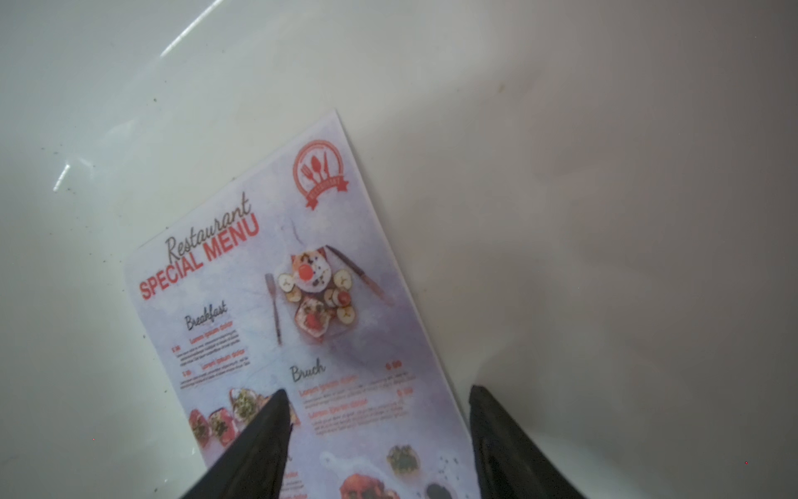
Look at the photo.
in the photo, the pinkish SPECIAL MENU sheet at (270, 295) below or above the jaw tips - above
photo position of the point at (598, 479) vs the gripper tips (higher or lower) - lower
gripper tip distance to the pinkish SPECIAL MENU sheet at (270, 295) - 6.0 cm
